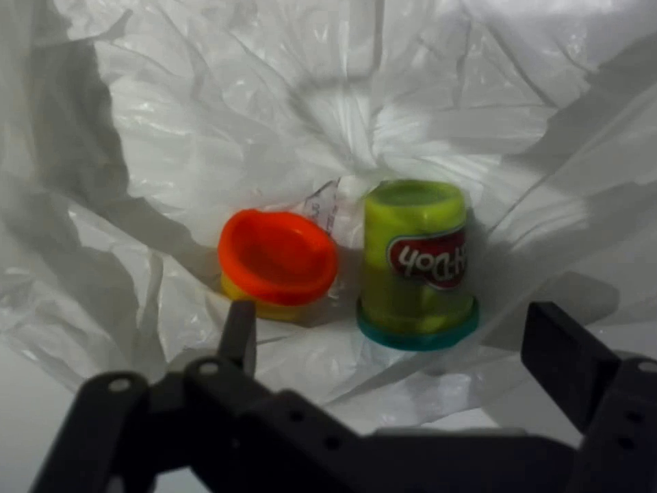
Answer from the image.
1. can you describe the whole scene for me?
two small tubs sit on a crumpled white plastic bag, one with an orange lid and the other yellow-green with a teal lid. the black fingers of a gripper reach in from the bottom of the view.
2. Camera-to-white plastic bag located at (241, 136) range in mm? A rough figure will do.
211 millimetres
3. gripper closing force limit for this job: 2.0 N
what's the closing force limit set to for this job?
the closing force limit is set to 2.0 N.
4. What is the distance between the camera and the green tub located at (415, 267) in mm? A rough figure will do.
192 millimetres
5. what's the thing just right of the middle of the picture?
it's a yellow-green play-doh tub standing upside down on its teal lid.
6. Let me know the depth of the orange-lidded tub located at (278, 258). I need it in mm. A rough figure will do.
216 millimetres
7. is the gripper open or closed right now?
the gripper is open, with its two fingers spread well apart.
